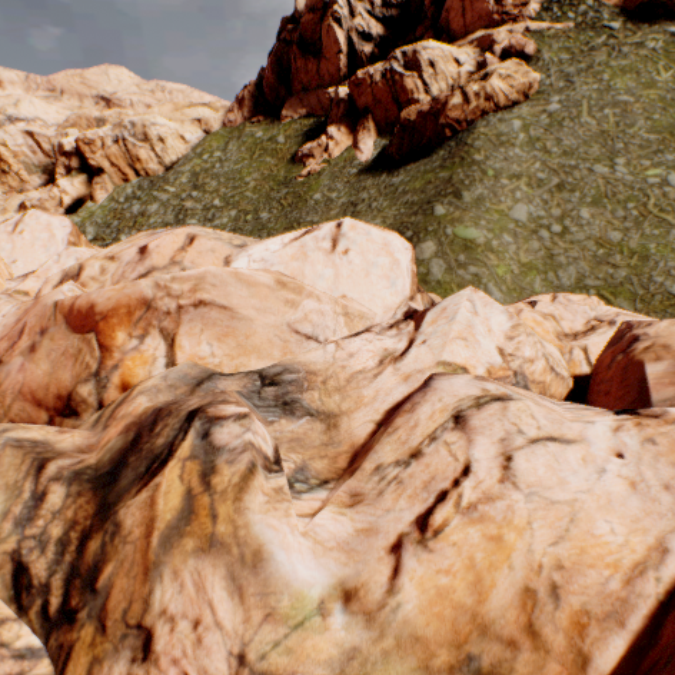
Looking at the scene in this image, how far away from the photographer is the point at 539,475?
19.9 ft

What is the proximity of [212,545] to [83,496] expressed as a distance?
2.49 m

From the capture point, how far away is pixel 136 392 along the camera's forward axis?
28.2 feet

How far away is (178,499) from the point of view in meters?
5.91

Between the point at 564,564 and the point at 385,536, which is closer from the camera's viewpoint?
the point at 564,564

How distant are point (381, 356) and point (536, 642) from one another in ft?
21.3

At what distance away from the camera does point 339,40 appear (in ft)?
162

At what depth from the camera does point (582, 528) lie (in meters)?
5.42

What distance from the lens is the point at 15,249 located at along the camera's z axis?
19.9 m

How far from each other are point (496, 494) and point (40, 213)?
22686 millimetres

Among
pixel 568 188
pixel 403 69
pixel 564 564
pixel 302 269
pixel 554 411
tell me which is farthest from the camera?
pixel 403 69

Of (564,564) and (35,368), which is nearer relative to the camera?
(564,564)

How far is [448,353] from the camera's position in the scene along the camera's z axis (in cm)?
950

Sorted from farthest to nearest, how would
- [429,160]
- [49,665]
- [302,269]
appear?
[429,160] → [302,269] → [49,665]

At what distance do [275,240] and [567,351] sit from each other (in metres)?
10.2

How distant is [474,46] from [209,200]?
27.8 metres

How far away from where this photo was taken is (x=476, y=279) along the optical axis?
25291 mm

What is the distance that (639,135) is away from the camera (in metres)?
30.9

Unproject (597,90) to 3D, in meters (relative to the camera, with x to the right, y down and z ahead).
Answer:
(18.20, -17.06, 34.27)

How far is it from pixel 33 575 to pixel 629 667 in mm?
7575

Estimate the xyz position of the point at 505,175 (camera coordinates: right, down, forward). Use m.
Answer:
(10.67, -10.12, 30.44)

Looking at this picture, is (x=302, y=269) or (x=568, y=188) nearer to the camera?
(x=302, y=269)

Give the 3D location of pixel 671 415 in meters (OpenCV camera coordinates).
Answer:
(4.83, 1.16, 6.58)
